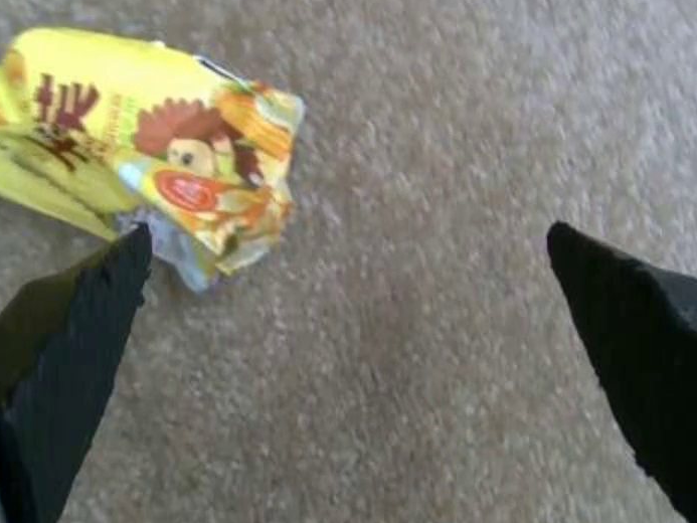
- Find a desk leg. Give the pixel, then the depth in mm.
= can't see any desk leg
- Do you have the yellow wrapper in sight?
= yes
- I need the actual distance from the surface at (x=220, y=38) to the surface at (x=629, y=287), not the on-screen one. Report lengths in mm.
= 150
